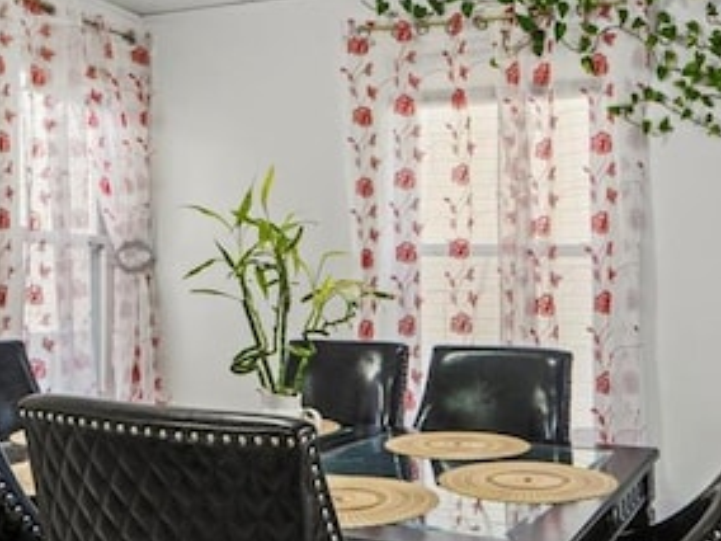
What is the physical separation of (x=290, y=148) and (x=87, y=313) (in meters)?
1.11

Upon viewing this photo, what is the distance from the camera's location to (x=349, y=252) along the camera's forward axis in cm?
354

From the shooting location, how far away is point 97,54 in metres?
3.81

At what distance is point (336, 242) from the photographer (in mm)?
3607

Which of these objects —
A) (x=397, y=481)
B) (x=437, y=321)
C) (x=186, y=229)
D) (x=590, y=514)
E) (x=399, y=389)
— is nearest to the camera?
(x=590, y=514)

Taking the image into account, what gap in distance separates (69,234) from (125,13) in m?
1.11

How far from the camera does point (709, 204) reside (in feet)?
9.15

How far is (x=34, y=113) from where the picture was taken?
3.61m

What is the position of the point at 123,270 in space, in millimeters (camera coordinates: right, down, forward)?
(-1009, 6, 3863)

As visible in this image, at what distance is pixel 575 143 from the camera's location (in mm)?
3037

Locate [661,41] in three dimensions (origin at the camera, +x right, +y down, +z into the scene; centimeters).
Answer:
(114, -87, 286)

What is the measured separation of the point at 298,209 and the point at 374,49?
78 cm

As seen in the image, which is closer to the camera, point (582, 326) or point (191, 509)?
point (191, 509)

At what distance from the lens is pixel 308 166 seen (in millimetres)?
3684

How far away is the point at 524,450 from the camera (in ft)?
7.16

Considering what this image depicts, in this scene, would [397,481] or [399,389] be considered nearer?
[397,481]

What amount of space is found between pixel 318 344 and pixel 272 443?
71.6 inches

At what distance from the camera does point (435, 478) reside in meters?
1.93

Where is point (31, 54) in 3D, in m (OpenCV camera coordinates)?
(-1.27, -0.86, 3.60)

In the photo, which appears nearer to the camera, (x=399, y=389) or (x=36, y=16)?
(x=399, y=389)

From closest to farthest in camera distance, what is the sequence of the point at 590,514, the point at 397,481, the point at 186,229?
the point at 590,514 → the point at 397,481 → the point at 186,229

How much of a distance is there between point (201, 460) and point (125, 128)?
2946 mm

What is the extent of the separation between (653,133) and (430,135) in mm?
939
